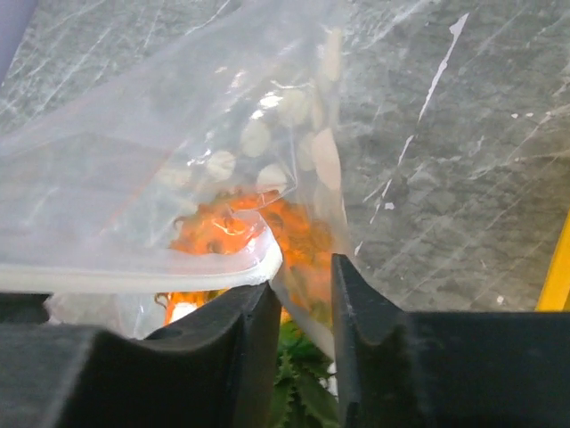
What distance separates point (408, 230) from the camera? A rough figure will do. 311 millimetres or so.
How far off is point (303, 94) from whoever took this picture? A rough figure will do. 362 millimetres or so.
Who's closer to the camera, point (237, 39) or point (486, 56)? Point (486, 56) sits closer.
